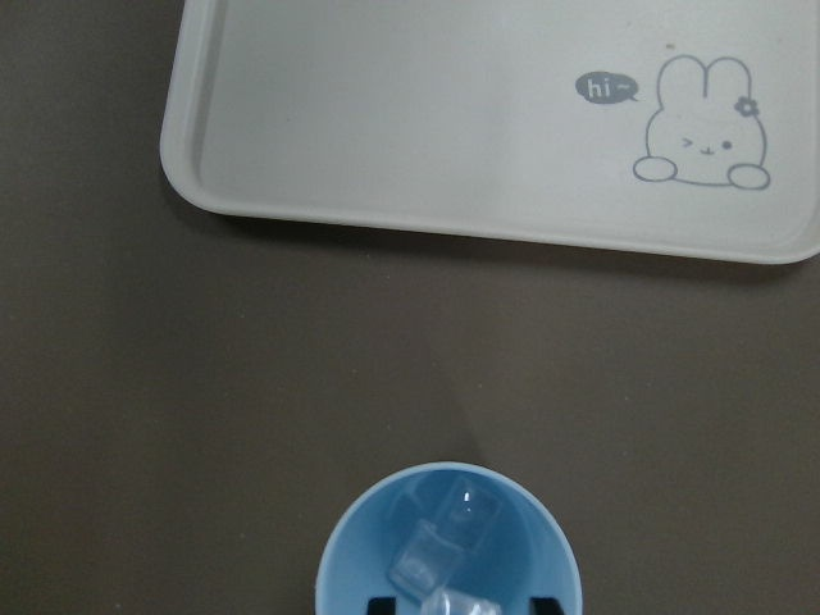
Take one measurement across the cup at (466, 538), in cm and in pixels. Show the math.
Actual size ≈ 6.9 cm
Edges: (328, 538), (566, 538)
Apparent size = 566 - 328 = 238 px
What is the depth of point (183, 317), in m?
0.28
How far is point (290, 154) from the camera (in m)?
0.28
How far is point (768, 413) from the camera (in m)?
0.25
